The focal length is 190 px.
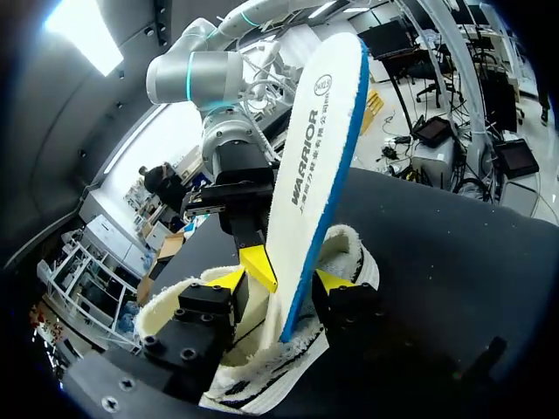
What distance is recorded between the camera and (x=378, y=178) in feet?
0.76

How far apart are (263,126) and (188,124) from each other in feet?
11.74

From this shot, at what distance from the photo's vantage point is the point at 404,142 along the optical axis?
1335mm

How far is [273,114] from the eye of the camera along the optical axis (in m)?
1.41

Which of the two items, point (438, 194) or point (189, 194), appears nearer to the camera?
point (438, 194)

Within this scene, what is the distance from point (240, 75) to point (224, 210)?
0.20 metres

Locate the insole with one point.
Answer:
(314, 157)

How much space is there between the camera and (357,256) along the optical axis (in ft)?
0.42

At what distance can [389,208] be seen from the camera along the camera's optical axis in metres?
0.19

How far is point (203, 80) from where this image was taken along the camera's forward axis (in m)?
0.20

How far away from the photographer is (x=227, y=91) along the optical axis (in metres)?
0.23

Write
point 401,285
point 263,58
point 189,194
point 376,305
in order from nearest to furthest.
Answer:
point 376,305 < point 401,285 < point 263,58 < point 189,194

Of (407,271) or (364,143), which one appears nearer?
(407,271)

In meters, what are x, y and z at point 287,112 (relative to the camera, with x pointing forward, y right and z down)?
(1.222, 0.047, -0.674)

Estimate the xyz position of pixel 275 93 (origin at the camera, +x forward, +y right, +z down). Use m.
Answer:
(1.692, -0.061, -1.169)

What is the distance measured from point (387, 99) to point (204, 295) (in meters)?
3.11

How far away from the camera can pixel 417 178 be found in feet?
2.64

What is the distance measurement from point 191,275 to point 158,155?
449.3 centimetres
